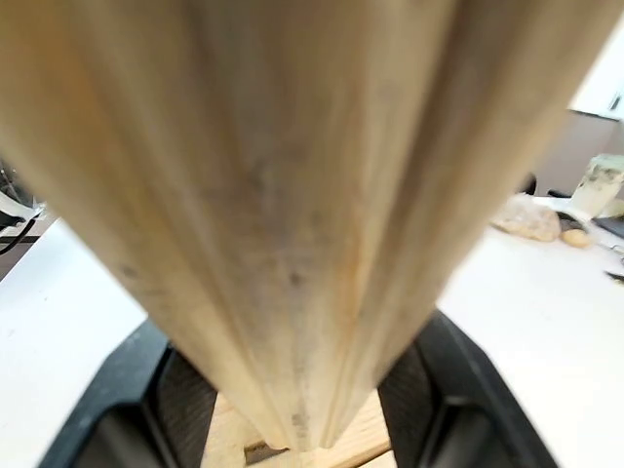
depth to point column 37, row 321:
0.286 meters
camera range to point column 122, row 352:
0.064 meters
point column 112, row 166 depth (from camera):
0.040 meters
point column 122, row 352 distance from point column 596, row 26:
0.096 meters
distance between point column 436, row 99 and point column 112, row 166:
0.044 meters
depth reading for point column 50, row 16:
0.031 meters
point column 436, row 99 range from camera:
0.039 meters
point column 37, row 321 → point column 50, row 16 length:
0.358 meters
